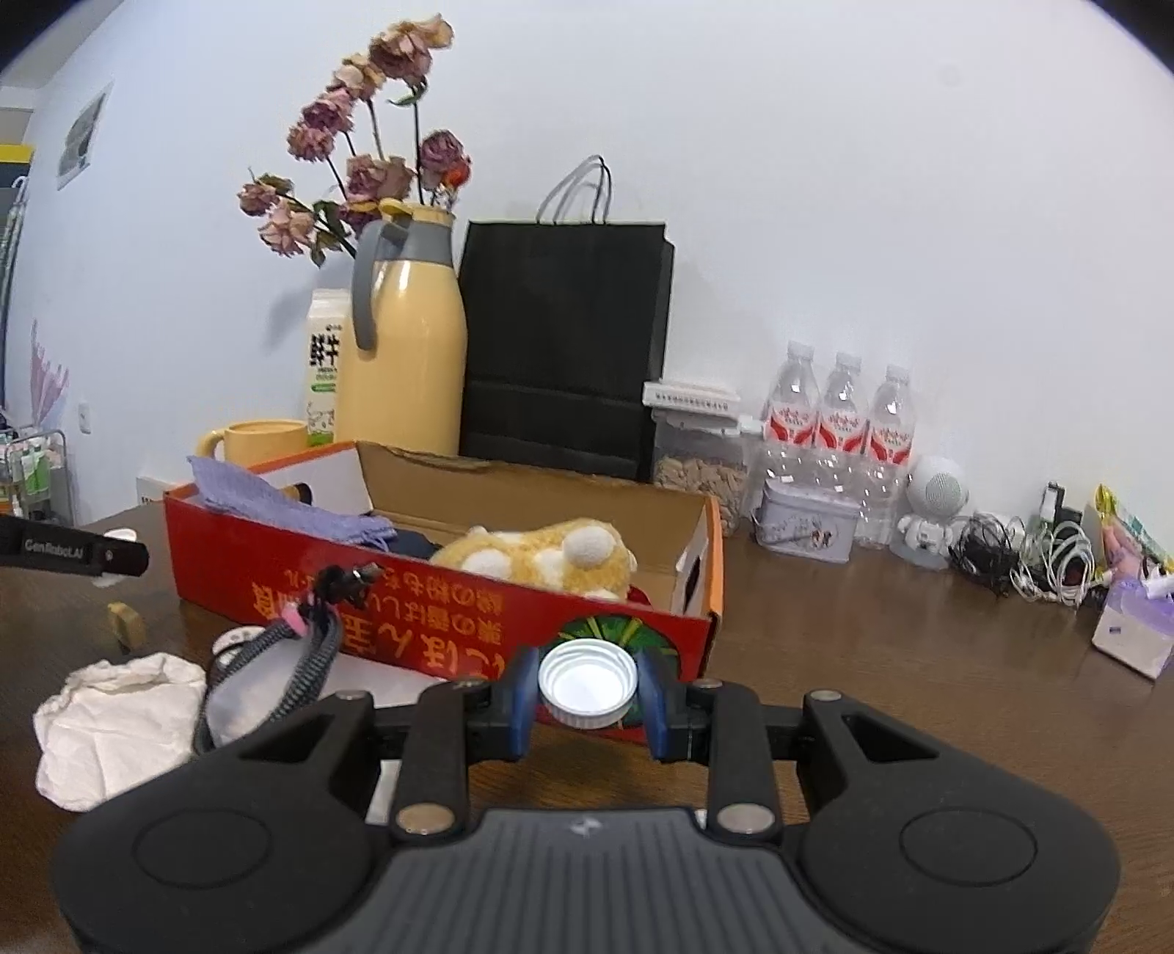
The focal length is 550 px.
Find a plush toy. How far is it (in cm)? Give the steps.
Pixel: (585, 558)
Edge pixels: (465, 535), (635, 566)
Size in pixels = sqrt((635 - 465)^2 + (566 - 535)^2) = 173 px
True size: about 8.5 cm
Depth = focal length * true size / size in pixels = 550 * 8.5 / 173 = 27.0 cm
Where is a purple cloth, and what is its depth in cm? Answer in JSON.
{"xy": [254, 505], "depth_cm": 29.1}
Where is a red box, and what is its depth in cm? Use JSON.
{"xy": [434, 621], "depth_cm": 23.7}
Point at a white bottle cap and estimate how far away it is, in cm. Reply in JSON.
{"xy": [585, 677], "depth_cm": 12.7}
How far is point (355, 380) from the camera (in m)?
0.493
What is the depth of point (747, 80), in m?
0.523
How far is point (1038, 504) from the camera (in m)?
0.572
